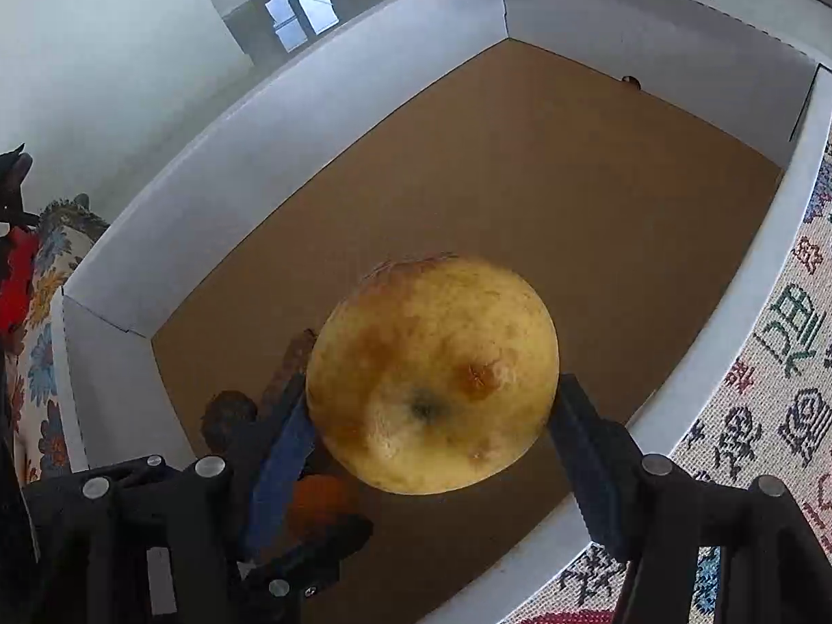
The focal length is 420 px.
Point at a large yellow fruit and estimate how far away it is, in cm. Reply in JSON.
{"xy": [432, 374], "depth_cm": 9.7}
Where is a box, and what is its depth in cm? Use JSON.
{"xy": [288, 90], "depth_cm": 26.5}
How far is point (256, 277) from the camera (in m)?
0.293
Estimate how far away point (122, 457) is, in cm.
17.4
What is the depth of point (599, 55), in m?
0.299
